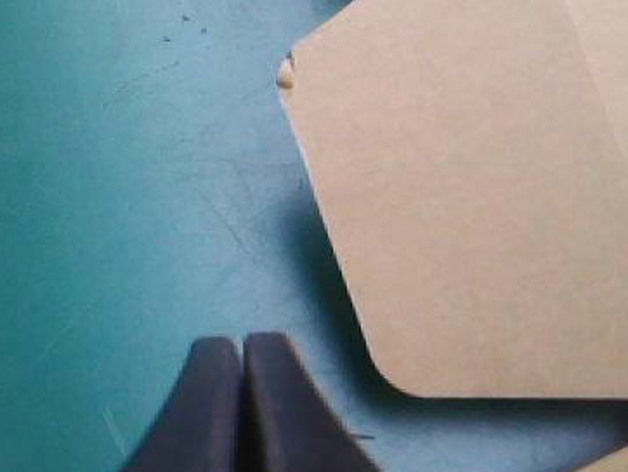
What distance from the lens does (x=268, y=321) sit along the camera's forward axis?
322mm

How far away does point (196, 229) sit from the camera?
0.333 m

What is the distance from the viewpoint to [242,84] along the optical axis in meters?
0.357

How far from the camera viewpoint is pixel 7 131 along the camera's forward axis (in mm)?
342

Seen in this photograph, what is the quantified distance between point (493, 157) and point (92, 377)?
0.162 m

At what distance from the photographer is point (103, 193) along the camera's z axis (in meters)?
0.336

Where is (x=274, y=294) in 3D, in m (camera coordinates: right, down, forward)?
(-0.015, 0.022, 0.326)

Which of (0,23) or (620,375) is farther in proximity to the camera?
(0,23)

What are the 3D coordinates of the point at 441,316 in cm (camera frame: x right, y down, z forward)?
(3.8, 2.4, 26.6)

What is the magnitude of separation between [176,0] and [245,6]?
0.102 ft

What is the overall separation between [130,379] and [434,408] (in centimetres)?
10.9

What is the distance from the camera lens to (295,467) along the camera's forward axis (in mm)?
85

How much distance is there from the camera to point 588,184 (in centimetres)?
24.5

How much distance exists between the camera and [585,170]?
0.245m

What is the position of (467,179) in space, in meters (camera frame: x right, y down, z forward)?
(0.045, -0.017, 0.258)

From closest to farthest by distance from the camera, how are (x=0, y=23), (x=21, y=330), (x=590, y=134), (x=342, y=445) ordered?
1. (x=342, y=445)
2. (x=590, y=134)
3. (x=21, y=330)
4. (x=0, y=23)

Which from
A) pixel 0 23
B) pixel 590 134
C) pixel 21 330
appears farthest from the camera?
pixel 0 23

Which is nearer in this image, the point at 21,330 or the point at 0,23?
the point at 21,330

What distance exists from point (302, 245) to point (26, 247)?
4.22 inches

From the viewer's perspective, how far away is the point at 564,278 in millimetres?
250
